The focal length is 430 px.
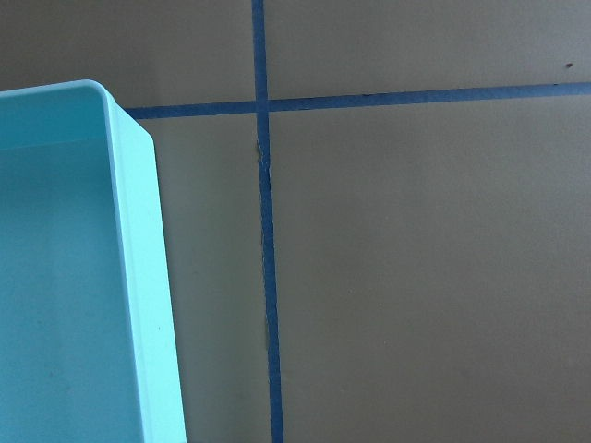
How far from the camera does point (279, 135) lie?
1.190 feet

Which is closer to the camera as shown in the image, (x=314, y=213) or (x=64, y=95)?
(x=64, y=95)

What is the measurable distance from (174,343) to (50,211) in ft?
0.505

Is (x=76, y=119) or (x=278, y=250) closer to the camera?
(x=76, y=119)

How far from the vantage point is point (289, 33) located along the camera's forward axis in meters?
0.363

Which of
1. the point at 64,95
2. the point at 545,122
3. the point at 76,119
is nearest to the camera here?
the point at 64,95

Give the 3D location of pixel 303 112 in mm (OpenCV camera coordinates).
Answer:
(6, -92, 362)

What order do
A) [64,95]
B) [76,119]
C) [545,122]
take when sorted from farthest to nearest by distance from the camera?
[545,122]
[76,119]
[64,95]

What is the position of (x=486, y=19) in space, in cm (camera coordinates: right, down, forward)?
(16.0, -16.9, 35.9)

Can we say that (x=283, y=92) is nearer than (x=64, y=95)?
No

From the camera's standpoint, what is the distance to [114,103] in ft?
0.886

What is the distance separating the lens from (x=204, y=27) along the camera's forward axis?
365 mm

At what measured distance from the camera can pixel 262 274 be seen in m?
0.362

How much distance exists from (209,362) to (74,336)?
0.115 m

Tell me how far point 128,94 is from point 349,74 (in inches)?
7.45

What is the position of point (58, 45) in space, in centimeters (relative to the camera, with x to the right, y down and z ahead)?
(-20.6, -15.1, 36.8)

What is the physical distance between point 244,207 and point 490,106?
22.4 cm

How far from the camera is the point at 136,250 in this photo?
284 millimetres

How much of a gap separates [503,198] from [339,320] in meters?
0.172

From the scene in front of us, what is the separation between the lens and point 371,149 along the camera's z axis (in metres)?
0.361

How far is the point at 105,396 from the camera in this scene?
0.358 metres

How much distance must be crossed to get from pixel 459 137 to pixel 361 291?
15.3 cm

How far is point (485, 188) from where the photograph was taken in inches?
14.09
